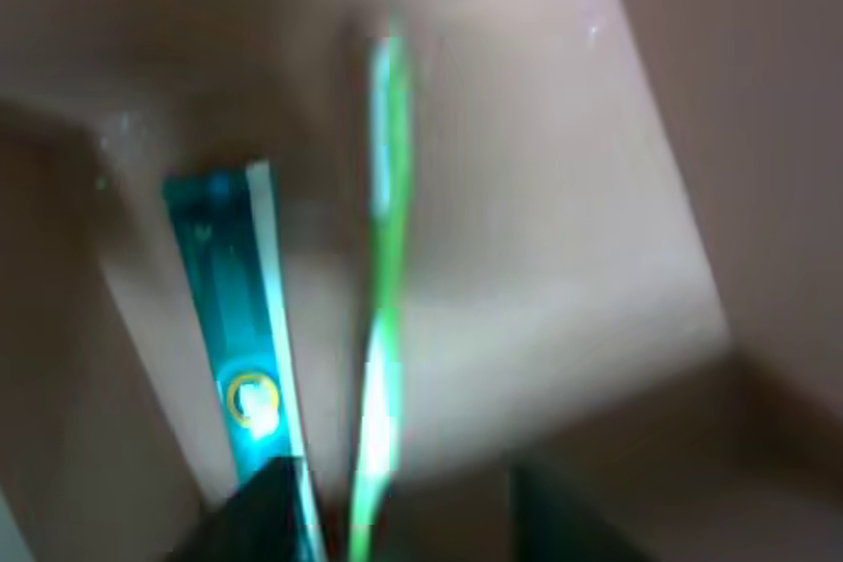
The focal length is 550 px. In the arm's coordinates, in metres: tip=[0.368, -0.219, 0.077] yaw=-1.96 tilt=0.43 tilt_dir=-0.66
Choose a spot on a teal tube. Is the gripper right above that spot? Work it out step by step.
Teal tube: pixel (234, 324)
Going straight down, the gripper lands at: (356, 383)
Gap right in the image ≈ -0.036 m
Gap up in the image ≈ 0.020 m
Image right, in the arm's axes = (cos(yaw), sin(yaw)) = (cos(-1.96), sin(-1.96)) = (-0.379, -0.925)
Image up, in the arm's axes = (-sin(yaw), cos(yaw)) = (0.925, -0.379)
Move = gap right * image right + gap up * image up = -0.036 * (-0.379, -0.925) + 0.020 * (0.925, -0.379) = (0.032, 0.026) m
Goal = tip + move = (0.368, -0.219) + (0.032, 0.026) = (0.400, -0.193) m
Length of the move = sqrt(0.032^2 + 0.026^2) = 0.041 m
Lined up (within 0.02 m)? 0.041 >= 0.02, so no
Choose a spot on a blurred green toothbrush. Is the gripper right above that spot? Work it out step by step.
Blurred green toothbrush: pixel (386, 271)
Going straight down, the gripper lands at: (356, 383)
Gap right in the image ≈ 0.009 m
Gap up in the image ≈ 0.036 m
Image right, in the arm's axes = (cos(yaw), sin(yaw)) = (cos(-1.96), sin(-1.96)) = (-0.379, -0.925)
Image up, in the arm's axes = (-sin(yaw), cos(yaw)) = (0.925, -0.379)
Move = gap right * image right + gap up * image up = 0.009 * (-0.379, -0.925) + 0.036 * (0.925, -0.379) = (0.030, -0.022) m
Goal = tip + move = (0.368, -0.219) + (0.030, -0.022) = (0.398, -0.241) m
Length of the move = sqrt(0.030^2 + (-0.022)^2) = 0.037 m
Lined up (within 0.02 m)? 0.037 >= 0.02, so no
